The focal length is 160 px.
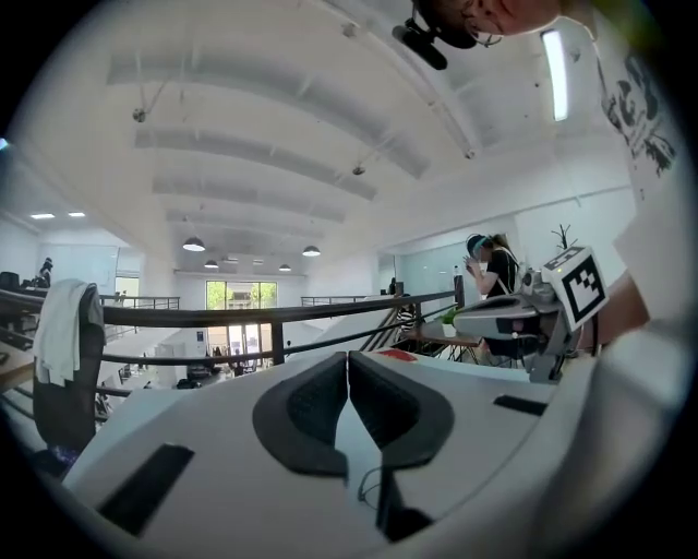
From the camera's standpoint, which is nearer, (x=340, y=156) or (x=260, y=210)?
(x=340, y=156)

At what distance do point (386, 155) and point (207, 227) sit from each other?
217.93 inches

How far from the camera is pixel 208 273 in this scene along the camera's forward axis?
4.723 metres

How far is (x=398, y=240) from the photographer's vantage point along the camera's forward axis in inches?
156.26

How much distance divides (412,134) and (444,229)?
196.4 cm

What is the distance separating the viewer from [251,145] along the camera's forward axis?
245.4 cm

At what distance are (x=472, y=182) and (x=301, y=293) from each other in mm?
6032

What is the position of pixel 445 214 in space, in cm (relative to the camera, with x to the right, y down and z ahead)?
(206.3, -125.9, 304.7)

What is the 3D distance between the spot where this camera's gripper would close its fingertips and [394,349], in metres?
0.753

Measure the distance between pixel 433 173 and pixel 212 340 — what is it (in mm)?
7915

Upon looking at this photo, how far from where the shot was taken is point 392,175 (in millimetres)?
3620

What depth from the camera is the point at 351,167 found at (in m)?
3.410

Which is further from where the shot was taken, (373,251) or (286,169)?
(373,251)

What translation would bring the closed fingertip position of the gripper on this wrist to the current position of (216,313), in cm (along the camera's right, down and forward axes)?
(-61.7, 13.1, 52.7)

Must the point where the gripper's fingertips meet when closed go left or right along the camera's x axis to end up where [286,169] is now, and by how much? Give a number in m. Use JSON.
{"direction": "left", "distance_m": 1.313}

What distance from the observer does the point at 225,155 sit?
7.537 feet

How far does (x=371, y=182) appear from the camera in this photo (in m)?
4.021

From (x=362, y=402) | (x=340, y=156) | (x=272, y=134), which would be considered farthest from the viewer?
(x=340, y=156)

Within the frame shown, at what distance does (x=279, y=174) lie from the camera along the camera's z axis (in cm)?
331.5

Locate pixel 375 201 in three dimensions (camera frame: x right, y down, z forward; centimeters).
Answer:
(84.7, -217.8, 463.2)

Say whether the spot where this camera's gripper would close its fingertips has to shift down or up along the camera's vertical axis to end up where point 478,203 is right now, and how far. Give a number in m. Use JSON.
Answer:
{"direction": "up", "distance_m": 1.404}

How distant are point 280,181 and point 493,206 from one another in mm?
4608

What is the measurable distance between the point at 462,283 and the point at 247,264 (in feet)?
21.211

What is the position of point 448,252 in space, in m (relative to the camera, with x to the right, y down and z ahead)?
(2.937, -0.626, 4.302)

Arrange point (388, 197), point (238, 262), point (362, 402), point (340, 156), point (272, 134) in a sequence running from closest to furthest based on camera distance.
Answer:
1. point (362, 402)
2. point (272, 134)
3. point (340, 156)
4. point (388, 197)
5. point (238, 262)

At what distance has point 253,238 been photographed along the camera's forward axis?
5374 millimetres

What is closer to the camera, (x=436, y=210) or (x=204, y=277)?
(x=436, y=210)
